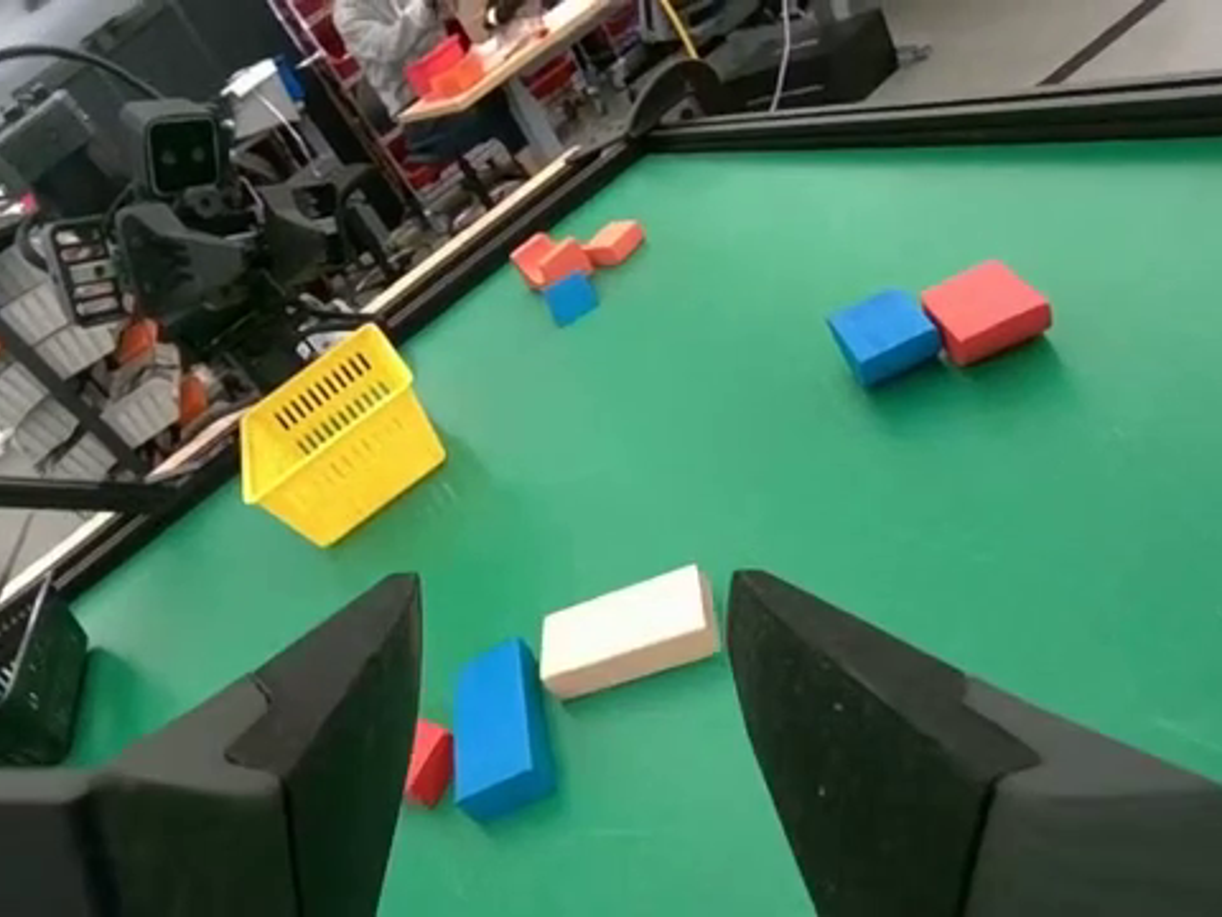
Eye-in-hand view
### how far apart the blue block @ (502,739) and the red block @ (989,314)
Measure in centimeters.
22.3

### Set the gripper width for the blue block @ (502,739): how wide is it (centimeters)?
3.3

